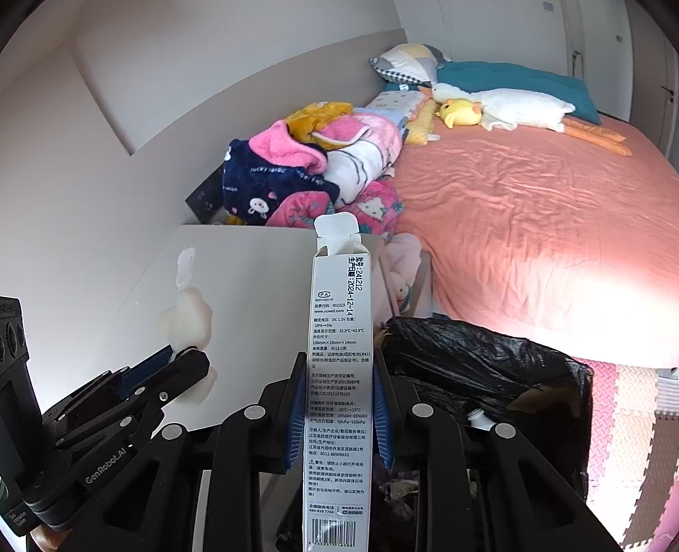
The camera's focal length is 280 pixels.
Checking: how far is the surface at (x=277, y=348) from my camera right now, in centimeters? Leave out the unit.
29.6
Is the plush goose @ (x=501, y=103) or the surface at (x=223, y=270) the nearer one?
surface at (x=223, y=270)
Quick one: depth of the surface at (x=503, y=229), in centimeters? Leave out the unit.
66.4
What distance is the surface at (x=521, y=227) from the camera at, in centimeters? Leave out the unit.
65.1
